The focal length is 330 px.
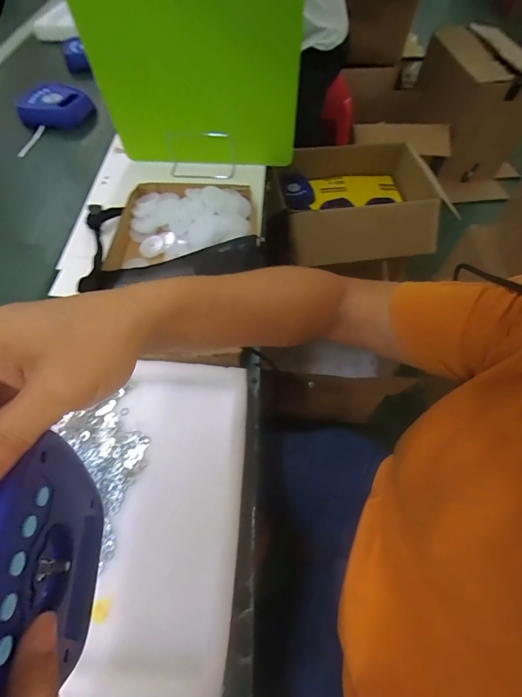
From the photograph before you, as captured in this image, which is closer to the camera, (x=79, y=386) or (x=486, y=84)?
(x=79, y=386)

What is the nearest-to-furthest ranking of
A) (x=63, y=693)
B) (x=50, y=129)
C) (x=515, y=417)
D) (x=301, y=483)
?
(x=515, y=417) < (x=63, y=693) < (x=301, y=483) < (x=50, y=129)

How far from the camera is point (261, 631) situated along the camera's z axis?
0.498 m

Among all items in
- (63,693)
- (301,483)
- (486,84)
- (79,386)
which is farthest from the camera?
(486,84)

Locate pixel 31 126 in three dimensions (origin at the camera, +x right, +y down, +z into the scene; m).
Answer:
(-0.618, -0.597, 0.877)

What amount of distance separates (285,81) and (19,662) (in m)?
0.802

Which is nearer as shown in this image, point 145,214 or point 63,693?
point 63,693

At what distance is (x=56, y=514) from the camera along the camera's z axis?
0.738ft

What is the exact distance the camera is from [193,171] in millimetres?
784

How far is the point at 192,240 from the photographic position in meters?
0.638

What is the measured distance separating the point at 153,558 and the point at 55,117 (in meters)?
1.074

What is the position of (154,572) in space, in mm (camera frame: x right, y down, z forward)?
(-127, 268, 391)

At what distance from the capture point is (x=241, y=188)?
68.5 cm

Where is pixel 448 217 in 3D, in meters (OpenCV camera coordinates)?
(0.705, -0.492, 1.228)

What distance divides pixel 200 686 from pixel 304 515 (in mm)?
288

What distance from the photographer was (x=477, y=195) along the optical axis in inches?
72.08

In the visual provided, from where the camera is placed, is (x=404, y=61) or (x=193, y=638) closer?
(x=193, y=638)

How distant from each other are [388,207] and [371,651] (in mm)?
1187

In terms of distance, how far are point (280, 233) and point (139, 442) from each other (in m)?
0.954

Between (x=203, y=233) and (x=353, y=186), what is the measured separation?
3.286 feet

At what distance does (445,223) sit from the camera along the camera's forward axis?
1.246 metres

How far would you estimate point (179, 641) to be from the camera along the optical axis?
352 millimetres

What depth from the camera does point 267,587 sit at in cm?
53.1
